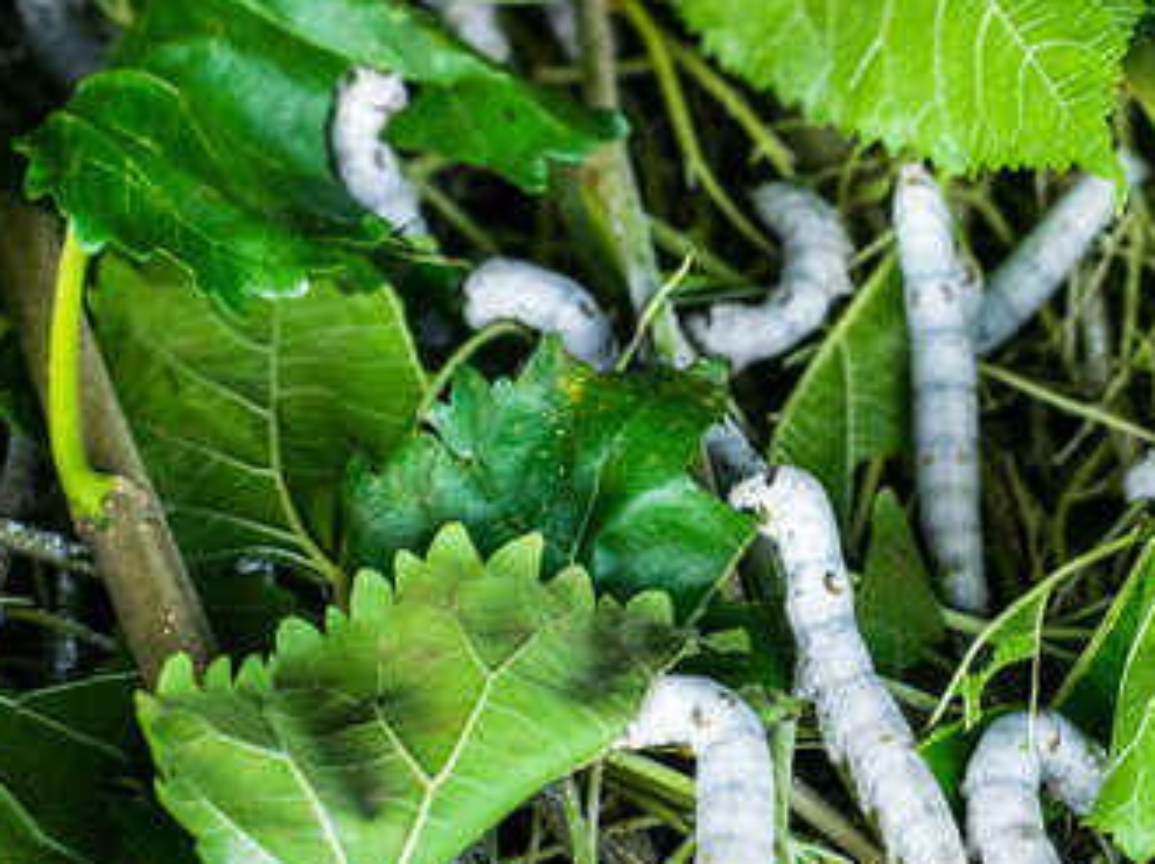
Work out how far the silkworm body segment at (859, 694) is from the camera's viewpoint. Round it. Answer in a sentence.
Looking through the camera, the silkworm body segment at (859, 694) is about 11 inches away.
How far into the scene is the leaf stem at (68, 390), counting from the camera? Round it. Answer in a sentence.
In this image, the depth of the leaf stem at (68, 390) is roughly 11 inches.
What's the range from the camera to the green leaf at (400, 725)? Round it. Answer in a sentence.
The image puts the green leaf at (400, 725) at a depth of 10 inches.
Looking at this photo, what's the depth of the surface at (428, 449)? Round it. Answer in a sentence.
The distance between the lens and the surface at (428, 449) is 12 inches.
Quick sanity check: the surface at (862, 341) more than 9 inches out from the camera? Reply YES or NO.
YES.
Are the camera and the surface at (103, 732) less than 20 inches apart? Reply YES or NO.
YES.
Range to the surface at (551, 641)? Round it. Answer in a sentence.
Looking through the camera, the surface at (551, 641) is about 11 inches away.
